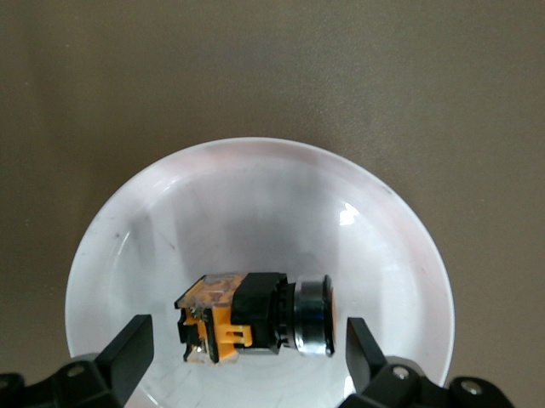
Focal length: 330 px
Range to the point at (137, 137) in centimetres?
16.1cm

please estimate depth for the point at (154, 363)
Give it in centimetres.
17.8cm

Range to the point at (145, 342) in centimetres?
14.2cm

